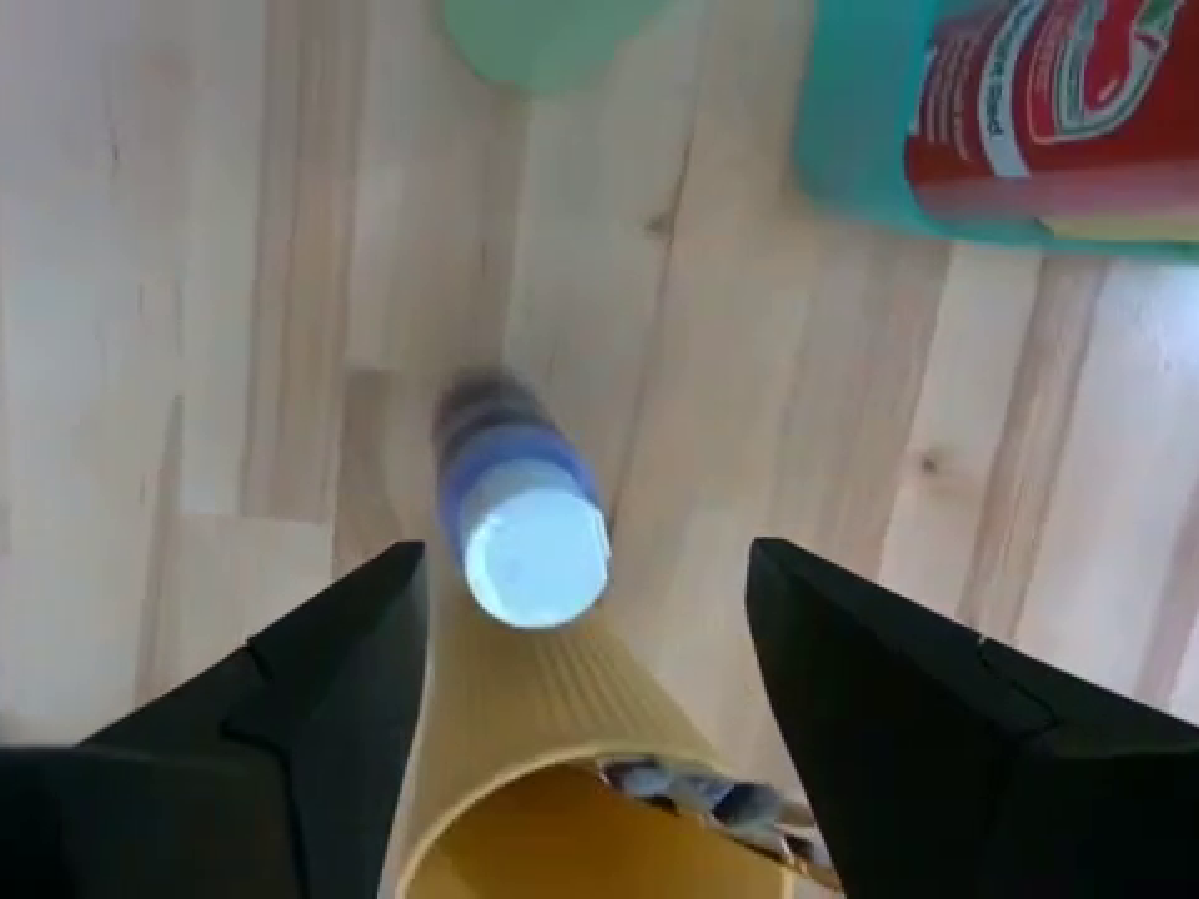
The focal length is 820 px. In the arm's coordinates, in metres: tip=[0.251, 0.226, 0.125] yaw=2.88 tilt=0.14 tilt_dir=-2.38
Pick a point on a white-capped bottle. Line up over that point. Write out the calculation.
White-capped bottle: pixel (530, 550)
Spot straight below the gripper: (573, 495)
Gap right in the image: about -0.008 m
Gap up in the image: about -0.009 m
Image right, in the arm's axes = (cos(yaw), sin(yaw)) = (cos(2.88), sin(2.88)) = (-0.966, 0.259)
Image up, in the arm's axes = (-sin(yaw), cos(yaw)) = (-0.259, -0.966)
Move = gap right * image right + gap up * image up = -0.008 * (-0.966, 0.259) + (-0.009) * (-0.259, -0.966) = (0.010, 0.007) m
Target = tip + move = (0.251, 0.226) + (0.010, 0.007) = (0.261, 0.233) m
Length of the move = sqrt(0.010^2 + 0.007^2) = 0.012 m
Already lined up (within 0.02 m)? 0.012 < 0.02, so yes
